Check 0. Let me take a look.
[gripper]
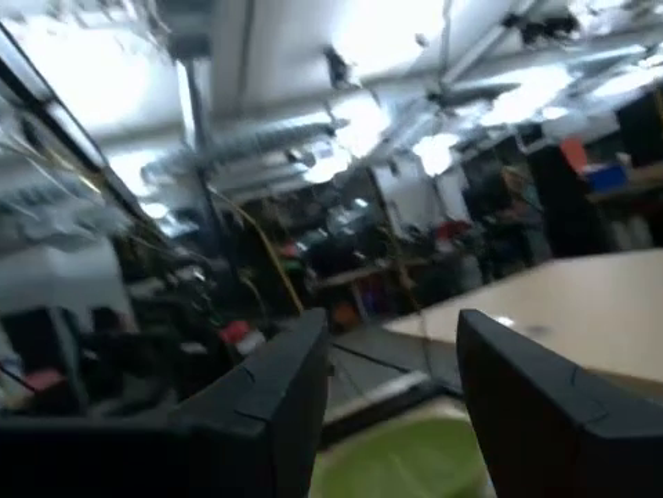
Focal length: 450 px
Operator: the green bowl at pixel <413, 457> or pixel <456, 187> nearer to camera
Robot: green bowl at pixel <413, 457>
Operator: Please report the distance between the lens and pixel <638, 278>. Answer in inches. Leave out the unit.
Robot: 39.5
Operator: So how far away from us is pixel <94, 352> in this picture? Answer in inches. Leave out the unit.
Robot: 22.9
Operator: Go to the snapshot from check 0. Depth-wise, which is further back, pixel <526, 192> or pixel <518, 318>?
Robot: pixel <526, 192>
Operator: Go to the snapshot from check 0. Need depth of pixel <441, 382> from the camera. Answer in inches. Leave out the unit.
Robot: 32.5
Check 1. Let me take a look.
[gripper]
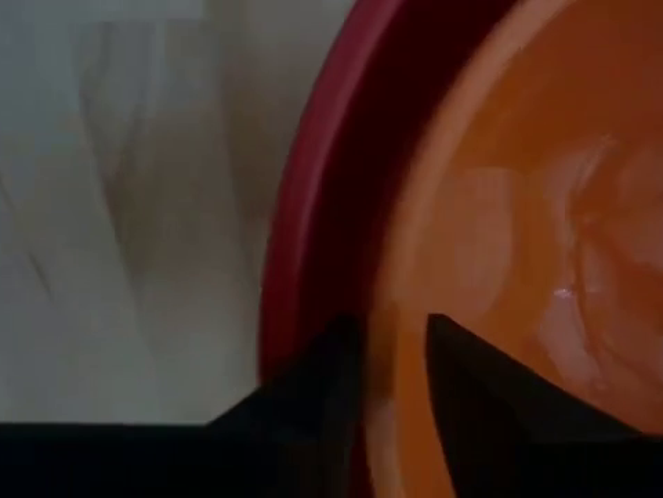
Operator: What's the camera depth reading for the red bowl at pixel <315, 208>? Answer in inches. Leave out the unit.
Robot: 3.4
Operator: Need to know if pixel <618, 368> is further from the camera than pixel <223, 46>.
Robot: no
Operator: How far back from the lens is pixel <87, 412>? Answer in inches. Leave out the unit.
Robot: 7.1
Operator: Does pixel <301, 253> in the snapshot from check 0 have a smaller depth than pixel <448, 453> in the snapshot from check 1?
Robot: no
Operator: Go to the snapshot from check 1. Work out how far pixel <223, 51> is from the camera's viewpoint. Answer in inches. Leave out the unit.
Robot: 6.7
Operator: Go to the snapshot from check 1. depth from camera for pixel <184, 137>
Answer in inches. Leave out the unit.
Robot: 6.8
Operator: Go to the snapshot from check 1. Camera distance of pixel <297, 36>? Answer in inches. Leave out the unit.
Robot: 7.1
